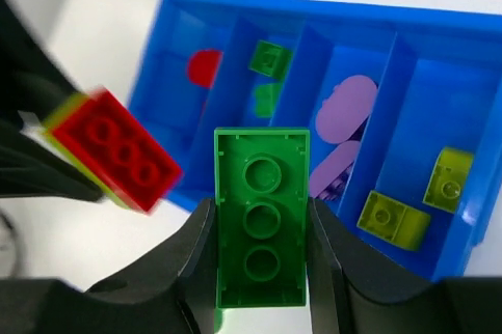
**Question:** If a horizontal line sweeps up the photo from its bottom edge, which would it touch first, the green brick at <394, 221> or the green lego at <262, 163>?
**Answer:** the green brick

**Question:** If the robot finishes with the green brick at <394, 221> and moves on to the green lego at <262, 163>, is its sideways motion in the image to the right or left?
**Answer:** left

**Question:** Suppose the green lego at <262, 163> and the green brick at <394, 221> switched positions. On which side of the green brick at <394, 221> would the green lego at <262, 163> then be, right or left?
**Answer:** right

